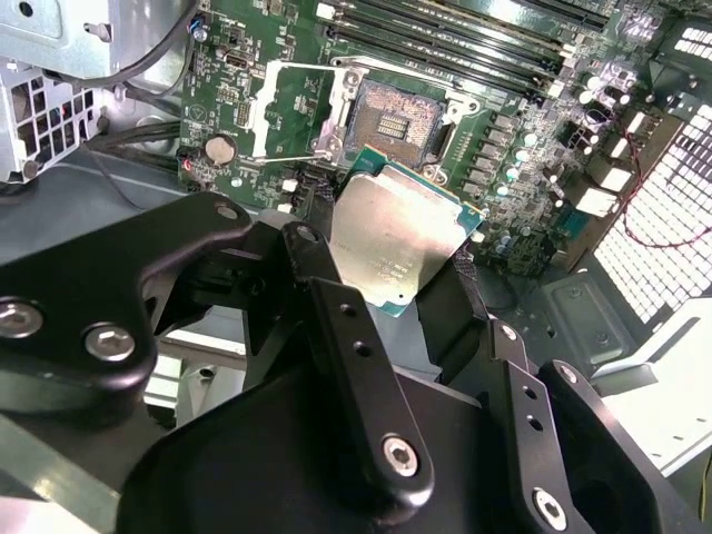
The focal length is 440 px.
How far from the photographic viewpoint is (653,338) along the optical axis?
232mm

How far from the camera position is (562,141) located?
30.7cm

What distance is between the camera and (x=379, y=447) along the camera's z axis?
62mm

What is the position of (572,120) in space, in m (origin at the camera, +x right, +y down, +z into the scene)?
(0.149, -0.099, 0.299)

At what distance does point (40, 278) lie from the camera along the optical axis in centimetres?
6.6

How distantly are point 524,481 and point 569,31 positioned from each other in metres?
0.28

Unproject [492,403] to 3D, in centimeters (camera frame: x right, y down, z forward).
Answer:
(2.9, 3.0, 9.3)

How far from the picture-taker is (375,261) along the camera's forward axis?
0.15 meters

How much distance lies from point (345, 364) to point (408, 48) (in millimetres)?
254

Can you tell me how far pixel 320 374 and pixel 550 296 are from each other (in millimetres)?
278

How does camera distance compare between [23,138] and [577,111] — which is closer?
[23,138]

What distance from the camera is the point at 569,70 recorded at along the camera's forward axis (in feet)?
0.87

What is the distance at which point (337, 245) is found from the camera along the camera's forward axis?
14.7cm

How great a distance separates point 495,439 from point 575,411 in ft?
0.11

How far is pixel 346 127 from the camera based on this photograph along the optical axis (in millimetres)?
303

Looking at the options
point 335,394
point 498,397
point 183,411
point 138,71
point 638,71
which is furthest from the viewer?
point 183,411

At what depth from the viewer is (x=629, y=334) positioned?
0.26 metres

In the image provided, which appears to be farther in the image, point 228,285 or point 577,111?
point 577,111

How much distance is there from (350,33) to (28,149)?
201mm

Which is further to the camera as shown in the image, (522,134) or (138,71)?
(522,134)

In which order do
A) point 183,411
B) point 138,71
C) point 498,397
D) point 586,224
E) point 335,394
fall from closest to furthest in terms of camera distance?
point 335,394 → point 498,397 → point 138,71 → point 586,224 → point 183,411

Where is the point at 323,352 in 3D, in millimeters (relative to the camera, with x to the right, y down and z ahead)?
(-6, 16, 78)

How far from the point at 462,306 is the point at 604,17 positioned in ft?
0.76
